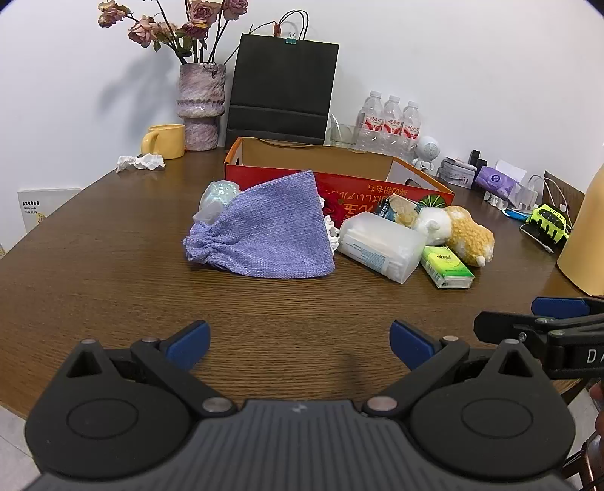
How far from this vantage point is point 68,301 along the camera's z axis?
0.183 m

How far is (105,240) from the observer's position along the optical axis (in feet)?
0.894

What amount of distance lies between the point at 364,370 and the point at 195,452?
0.163m

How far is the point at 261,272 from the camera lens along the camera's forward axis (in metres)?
0.254

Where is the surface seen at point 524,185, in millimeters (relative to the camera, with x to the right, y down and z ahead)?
(692, -207, 647)

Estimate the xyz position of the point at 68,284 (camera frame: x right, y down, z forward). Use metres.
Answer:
(-0.222, 0.030, 0.201)

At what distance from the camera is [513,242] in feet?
1.525

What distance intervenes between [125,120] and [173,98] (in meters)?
0.182

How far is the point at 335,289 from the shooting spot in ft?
0.844

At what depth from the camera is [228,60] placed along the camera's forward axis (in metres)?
0.647

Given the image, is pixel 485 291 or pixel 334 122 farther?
pixel 334 122

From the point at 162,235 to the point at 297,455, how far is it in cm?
30.5

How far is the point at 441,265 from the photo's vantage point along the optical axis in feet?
0.933

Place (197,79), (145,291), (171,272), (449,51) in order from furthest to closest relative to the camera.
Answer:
1. (449,51)
2. (197,79)
3. (171,272)
4. (145,291)

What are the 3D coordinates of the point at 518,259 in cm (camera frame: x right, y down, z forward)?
(38.6, 1.2, 39.0)

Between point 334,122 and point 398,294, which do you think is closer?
point 398,294

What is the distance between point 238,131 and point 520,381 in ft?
2.397

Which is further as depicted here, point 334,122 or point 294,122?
point 334,122

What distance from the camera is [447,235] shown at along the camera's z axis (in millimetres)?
339

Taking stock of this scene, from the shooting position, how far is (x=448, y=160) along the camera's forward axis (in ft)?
2.691

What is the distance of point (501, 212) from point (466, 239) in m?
0.511

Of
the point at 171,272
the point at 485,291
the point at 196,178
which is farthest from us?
the point at 196,178

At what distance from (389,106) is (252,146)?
18.77 inches
